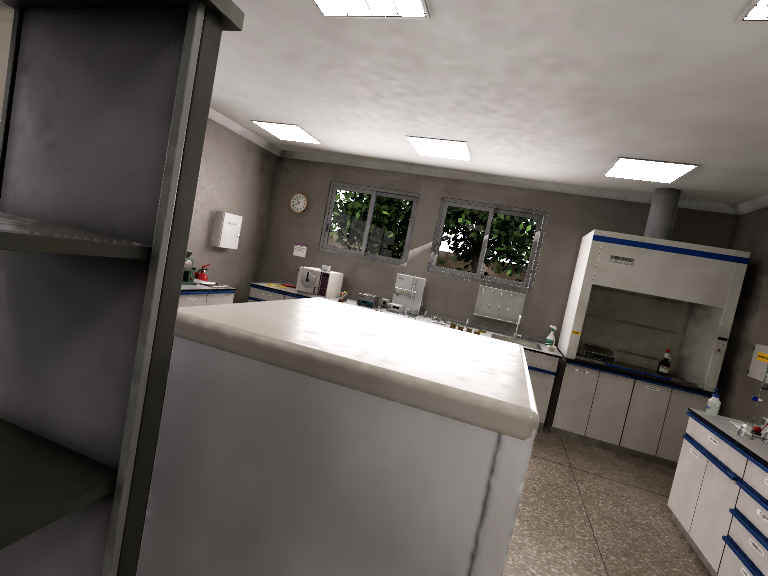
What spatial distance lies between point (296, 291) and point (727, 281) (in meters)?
4.908

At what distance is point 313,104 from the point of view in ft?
12.937

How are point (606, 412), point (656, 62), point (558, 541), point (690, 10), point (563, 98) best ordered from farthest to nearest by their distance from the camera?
1. point (606, 412)
2. point (563, 98)
3. point (558, 541)
4. point (656, 62)
5. point (690, 10)

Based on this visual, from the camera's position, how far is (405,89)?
319.9cm

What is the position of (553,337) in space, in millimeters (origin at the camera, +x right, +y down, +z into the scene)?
(2075, 606, 4953)

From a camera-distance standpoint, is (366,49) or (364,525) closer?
(364,525)

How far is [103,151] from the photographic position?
475 mm

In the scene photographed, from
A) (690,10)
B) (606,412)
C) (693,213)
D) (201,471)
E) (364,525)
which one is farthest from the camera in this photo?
(693,213)

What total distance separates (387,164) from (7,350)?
552.7cm

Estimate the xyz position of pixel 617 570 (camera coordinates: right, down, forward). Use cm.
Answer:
(139.3, 168.5, 241.3)

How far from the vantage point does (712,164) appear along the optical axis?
350.4 centimetres

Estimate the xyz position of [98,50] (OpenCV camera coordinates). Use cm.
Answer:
(-33.6, -27.9, 47.6)

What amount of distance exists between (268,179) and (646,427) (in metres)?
5.807

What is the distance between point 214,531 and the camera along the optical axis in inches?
24.93

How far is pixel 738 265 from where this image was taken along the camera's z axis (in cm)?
396.0

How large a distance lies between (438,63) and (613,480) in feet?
12.351

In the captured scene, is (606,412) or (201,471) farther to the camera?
(606,412)

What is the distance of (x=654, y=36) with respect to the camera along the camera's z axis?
202.2 centimetres

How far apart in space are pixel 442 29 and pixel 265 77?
1.845 m

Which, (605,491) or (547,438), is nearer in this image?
(605,491)

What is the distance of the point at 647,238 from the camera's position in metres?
4.186

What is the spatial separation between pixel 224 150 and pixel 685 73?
15.654 ft

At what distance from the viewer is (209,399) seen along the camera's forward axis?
0.634 metres
